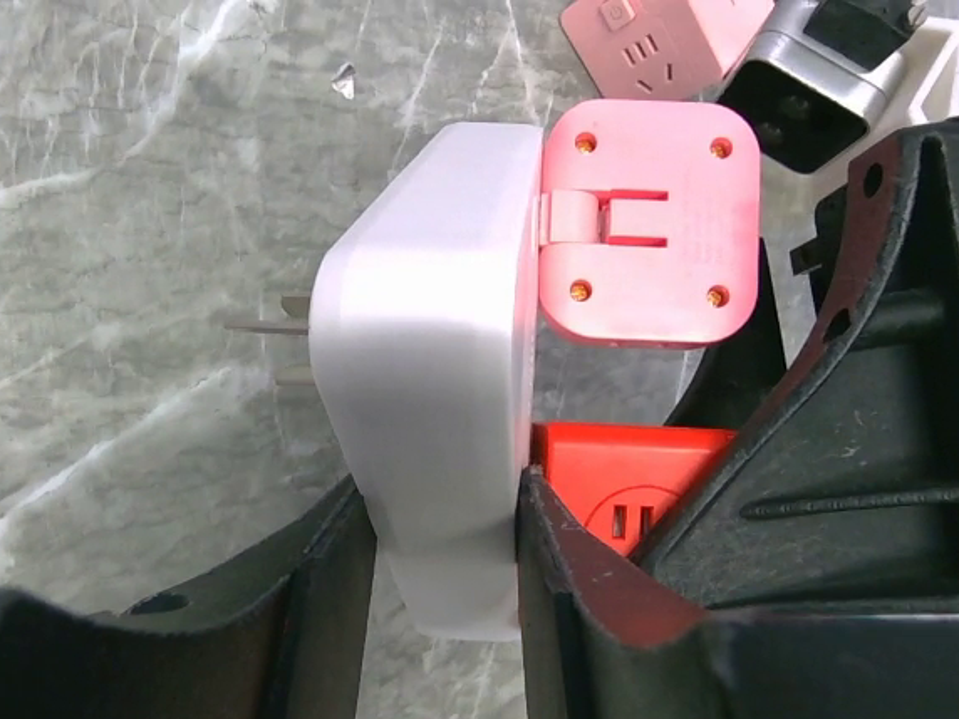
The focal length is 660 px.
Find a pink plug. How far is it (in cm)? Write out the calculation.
Location: (647, 210)
Edge pixels: (645, 343), (652, 102)
Size in the image = √((652 - 645)² + (343 - 102)²) = 241 px
Actual size ≈ 6.3 cm
Distance = focal length × actual size / size in the image = 660 × 6.3 / 241 = 17.3 cm
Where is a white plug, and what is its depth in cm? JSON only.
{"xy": [425, 300], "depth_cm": 9.7}
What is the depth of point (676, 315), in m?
0.168
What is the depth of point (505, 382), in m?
0.102
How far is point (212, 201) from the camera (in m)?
0.208
